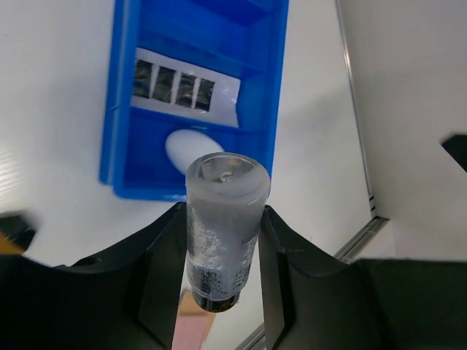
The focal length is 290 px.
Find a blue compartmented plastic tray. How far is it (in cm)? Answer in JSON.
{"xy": [230, 38], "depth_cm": 41.9}
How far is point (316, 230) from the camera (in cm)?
57.8
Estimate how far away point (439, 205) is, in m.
0.64
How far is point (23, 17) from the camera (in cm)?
27.8
